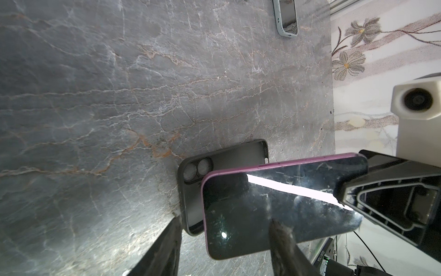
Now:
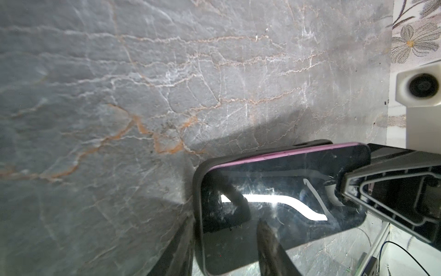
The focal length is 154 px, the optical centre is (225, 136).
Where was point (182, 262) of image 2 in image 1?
on the gripper
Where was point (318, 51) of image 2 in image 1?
[266, 81]
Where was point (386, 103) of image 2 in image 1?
[331, 112]
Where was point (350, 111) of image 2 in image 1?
[297, 121]
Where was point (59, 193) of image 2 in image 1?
[99, 182]
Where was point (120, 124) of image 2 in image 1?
[132, 140]
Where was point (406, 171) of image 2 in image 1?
moved
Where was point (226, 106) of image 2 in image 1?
[198, 124]
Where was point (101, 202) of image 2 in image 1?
[122, 188]
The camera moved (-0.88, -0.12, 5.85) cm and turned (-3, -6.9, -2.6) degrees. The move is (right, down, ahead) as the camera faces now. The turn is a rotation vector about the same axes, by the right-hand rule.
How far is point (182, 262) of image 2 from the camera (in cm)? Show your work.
Same point in image 1: it moves with the camera, so can't triangulate
Estimated depth ≈ 7.3 cm
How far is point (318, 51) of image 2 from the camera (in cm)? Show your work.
Same point in image 1: (266, 81)
Lens distortion: small, but non-square pixels can throw off triangulation
Estimated depth ≈ 18.5 cm
